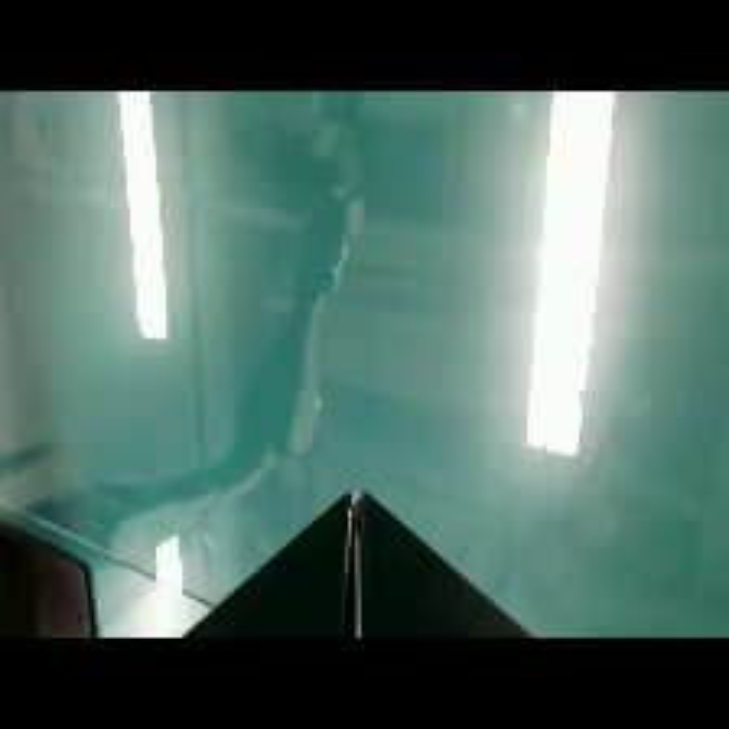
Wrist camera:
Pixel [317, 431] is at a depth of 44.1 cm.
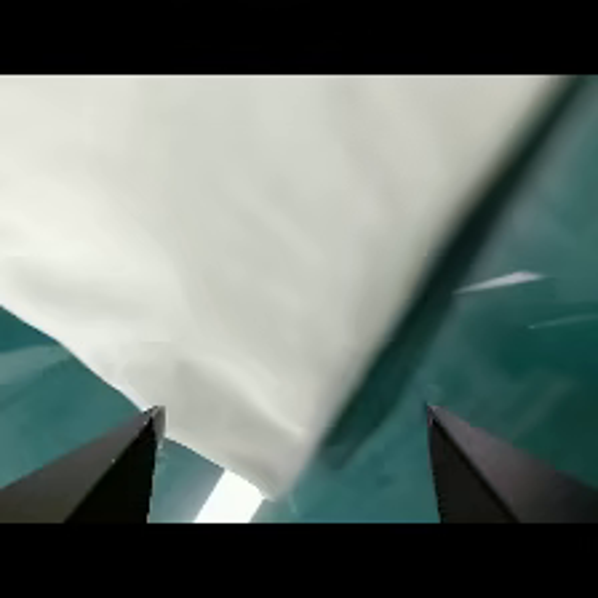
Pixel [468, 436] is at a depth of 14.3 cm.
